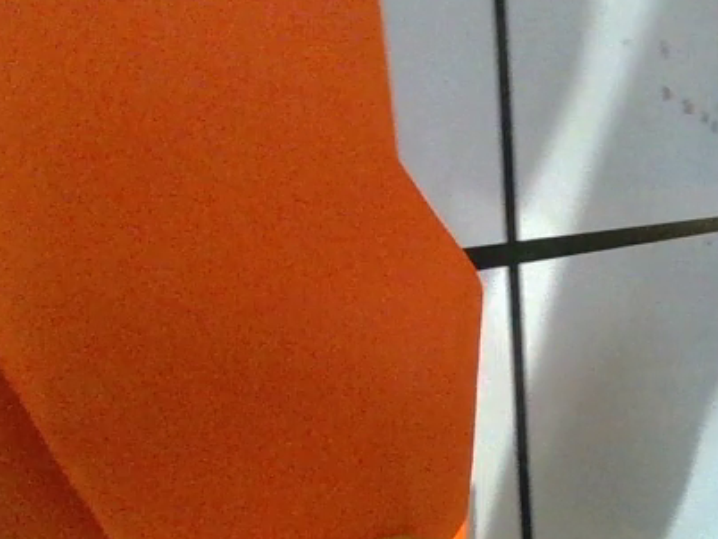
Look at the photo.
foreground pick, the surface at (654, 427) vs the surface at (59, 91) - the surface at (59, 91)
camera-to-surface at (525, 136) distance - 12.5 cm
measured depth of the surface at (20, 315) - 6.4 cm
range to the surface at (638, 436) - 15.5 cm
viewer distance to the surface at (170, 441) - 7.2 cm
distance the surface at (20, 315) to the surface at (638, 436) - 13.5 cm
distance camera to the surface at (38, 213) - 6.4 cm
